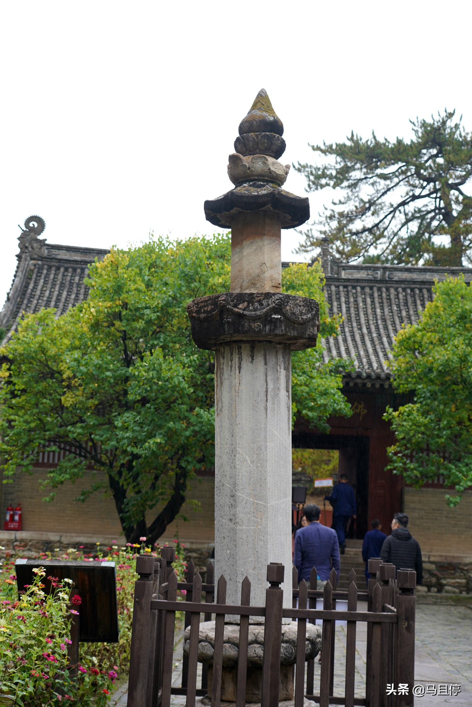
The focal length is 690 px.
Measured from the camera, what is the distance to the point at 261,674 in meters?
4.09

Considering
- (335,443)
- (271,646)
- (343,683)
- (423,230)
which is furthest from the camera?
(423,230)

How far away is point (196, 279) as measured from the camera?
10594mm

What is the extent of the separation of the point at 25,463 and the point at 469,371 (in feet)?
24.3

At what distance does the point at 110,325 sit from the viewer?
10.9 metres

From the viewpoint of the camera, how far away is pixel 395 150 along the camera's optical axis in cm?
2334

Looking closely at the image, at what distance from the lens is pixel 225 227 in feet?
16.7

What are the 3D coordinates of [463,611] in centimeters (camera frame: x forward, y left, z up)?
(1212, -397, -451)

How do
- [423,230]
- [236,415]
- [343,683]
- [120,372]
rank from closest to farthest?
[236,415], [343,683], [120,372], [423,230]

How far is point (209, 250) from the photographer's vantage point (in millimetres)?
10961

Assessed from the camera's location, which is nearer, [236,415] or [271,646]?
[271,646]

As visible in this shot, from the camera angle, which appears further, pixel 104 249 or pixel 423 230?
pixel 423 230

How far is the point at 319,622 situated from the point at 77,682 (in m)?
2.91

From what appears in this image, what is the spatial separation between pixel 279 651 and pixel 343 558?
10775 millimetres

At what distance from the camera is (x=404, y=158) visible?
23266 mm

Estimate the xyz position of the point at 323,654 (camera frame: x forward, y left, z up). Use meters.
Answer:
(3.96, -0.50, -1.72)

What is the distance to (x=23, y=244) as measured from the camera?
17.1m

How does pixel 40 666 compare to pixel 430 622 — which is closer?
pixel 40 666

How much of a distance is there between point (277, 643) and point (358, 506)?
527 inches

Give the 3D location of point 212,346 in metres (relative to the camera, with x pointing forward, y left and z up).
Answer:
(4.86, 0.16, 0.05)

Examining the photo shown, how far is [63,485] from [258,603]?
10.4m

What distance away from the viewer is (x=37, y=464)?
1400 centimetres

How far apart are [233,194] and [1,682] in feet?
10.8
